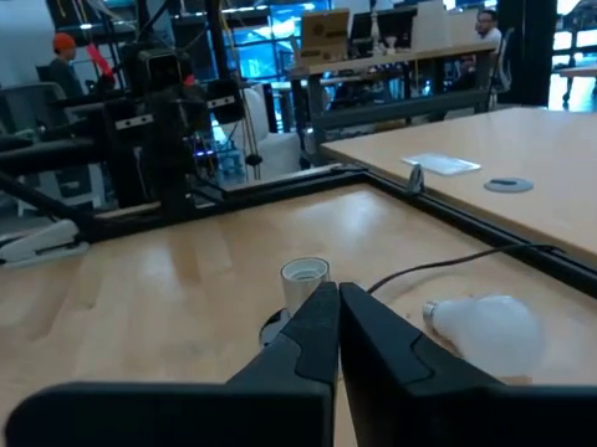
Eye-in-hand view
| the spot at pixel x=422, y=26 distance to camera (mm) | 2435 |
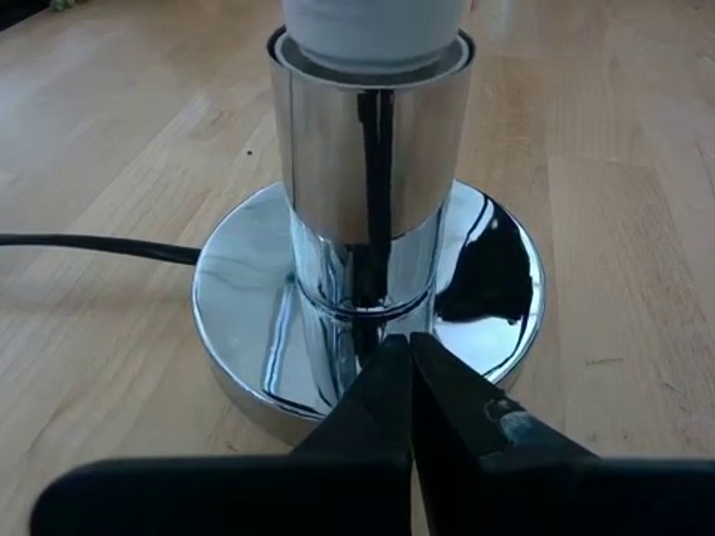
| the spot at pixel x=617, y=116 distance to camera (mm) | 223 |
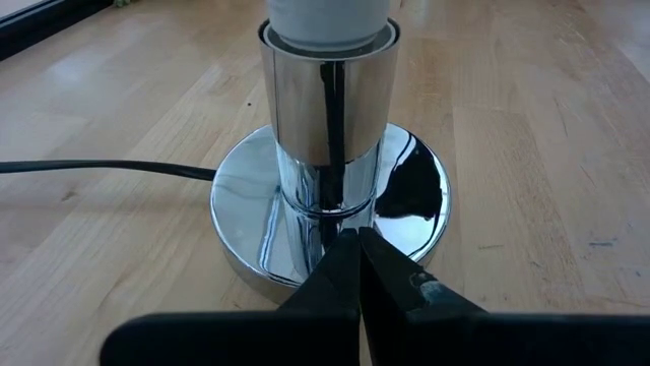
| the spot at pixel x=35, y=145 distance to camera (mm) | 190 |
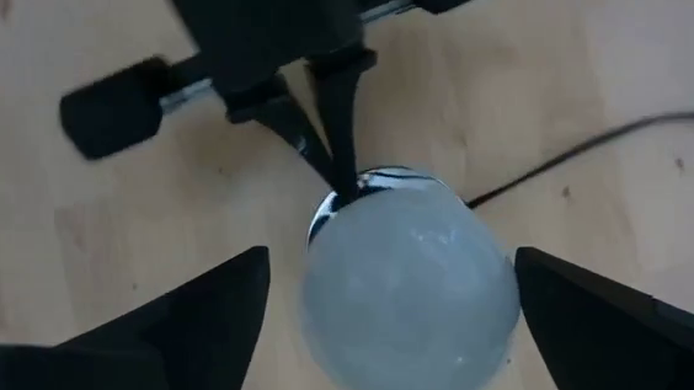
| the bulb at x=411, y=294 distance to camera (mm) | 106 |
